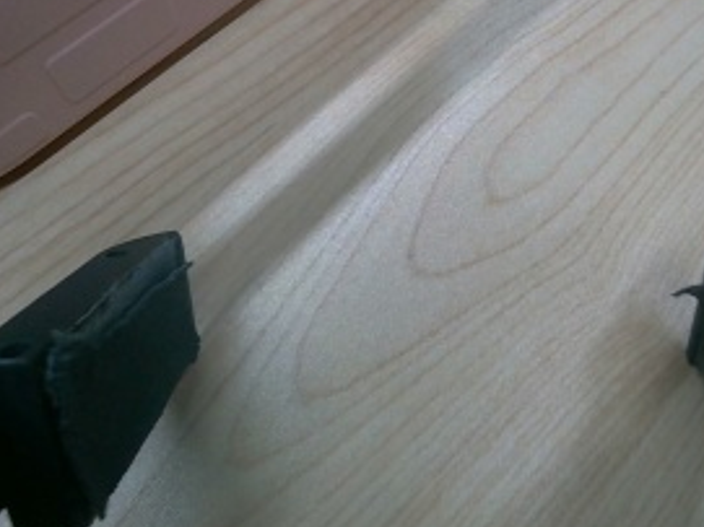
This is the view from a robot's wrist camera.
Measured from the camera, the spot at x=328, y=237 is 116 mm away.
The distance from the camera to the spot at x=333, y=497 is 95 mm.
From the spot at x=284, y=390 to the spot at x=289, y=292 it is 19 mm.
